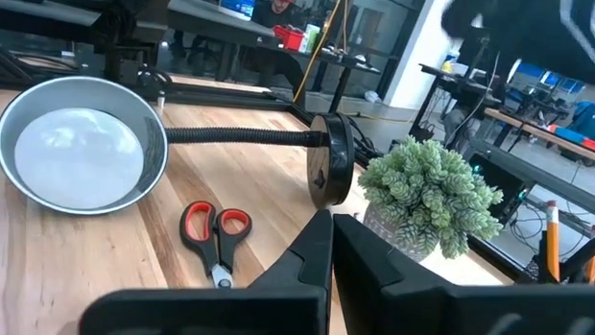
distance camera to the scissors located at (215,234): 0.3 metres
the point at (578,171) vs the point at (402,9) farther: The point at (402,9)
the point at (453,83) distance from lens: 2.9 metres
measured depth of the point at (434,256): 0.4 metres
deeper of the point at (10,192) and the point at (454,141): The point at (454,141)
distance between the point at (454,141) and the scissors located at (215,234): 3.2 metres
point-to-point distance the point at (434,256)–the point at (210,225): 0.3 metres
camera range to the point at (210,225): 0.3 metres
